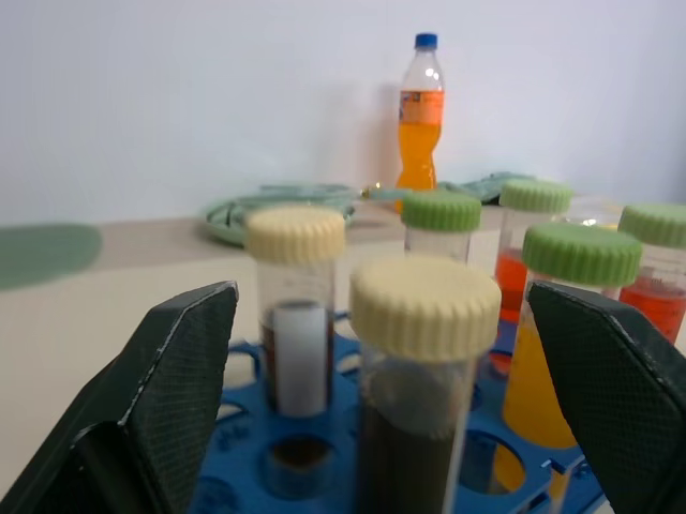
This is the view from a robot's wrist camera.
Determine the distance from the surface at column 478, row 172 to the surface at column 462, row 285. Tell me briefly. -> Best guess: 781 mm.
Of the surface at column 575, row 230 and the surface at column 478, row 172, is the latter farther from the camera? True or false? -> true
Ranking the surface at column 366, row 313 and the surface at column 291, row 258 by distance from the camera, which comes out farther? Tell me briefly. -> The farther one is the surface at column 291, row 258.
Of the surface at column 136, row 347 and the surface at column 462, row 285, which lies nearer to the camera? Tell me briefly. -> The surface at column 136, row 347 is closer.
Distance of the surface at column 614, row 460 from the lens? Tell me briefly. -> I'd estimate 70 mm.
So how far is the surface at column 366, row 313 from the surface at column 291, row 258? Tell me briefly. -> roughly 53 mm
